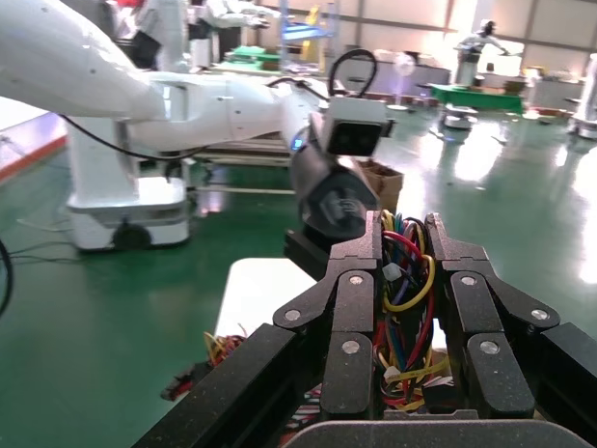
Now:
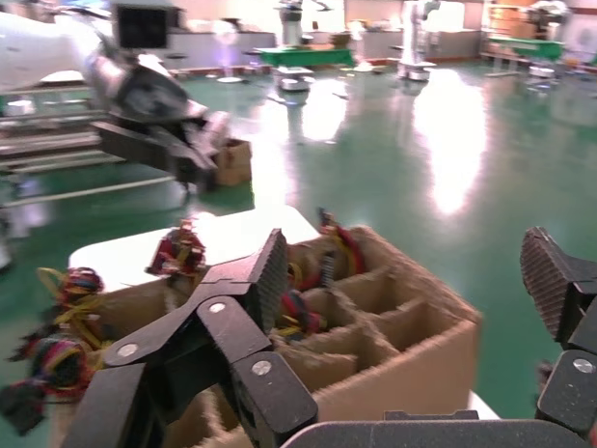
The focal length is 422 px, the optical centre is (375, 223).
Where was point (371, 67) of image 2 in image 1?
[538, 115]
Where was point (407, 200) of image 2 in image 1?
[549, 268]
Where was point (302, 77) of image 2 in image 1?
[466, 116]
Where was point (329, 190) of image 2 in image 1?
[468, 237]
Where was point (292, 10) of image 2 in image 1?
[472, 52]
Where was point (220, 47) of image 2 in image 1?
[396, 77]
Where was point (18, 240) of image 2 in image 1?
[198, 220]
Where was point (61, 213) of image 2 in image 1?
[233, 204]
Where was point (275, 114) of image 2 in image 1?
[431, 147]
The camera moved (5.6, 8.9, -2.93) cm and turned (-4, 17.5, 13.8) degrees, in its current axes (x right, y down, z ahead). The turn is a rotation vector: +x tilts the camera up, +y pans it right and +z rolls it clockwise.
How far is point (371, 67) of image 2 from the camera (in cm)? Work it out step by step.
Match in image 1: (538, 115)
Lens distortion: small
With the camera's turn undone = (538, 115) rotated by (4, -17.5, -13.8) degrees = (373, 71)
Disparity in y = 71 - 67 = 4 px, too small to triangulate
Depth by eye ~ 780.5 cm
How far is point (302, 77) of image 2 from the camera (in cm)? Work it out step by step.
Match in image 1: (466, 116)
Lens distortion: small
With the camera's turn undone = (466, 116) rotated by (4, -17.5, -13.8) degrees = (305, 82)
Disparity in y = 82 - 77 = 5 px, too small to triangulate
Depth by eye ~ 644.1 cm
